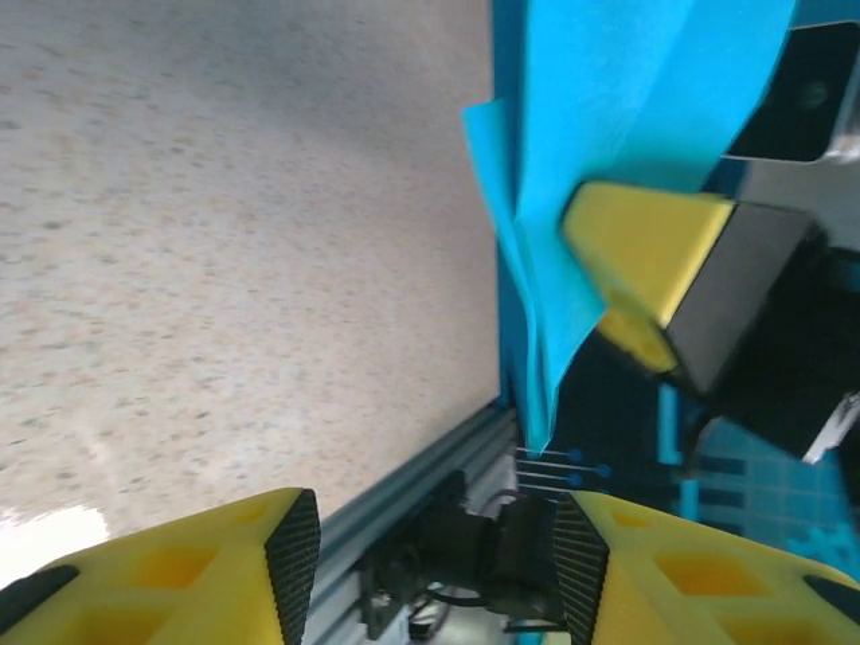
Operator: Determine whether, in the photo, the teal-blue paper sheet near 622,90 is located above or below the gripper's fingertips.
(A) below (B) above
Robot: (B)
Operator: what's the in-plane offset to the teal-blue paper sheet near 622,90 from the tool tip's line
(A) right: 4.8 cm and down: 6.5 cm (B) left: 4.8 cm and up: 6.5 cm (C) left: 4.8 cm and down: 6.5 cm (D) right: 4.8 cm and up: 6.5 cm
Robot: (D)
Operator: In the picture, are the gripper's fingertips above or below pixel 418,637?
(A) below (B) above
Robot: (B)
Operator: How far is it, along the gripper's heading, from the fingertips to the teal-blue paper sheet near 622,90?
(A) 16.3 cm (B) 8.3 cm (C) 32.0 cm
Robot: (B)
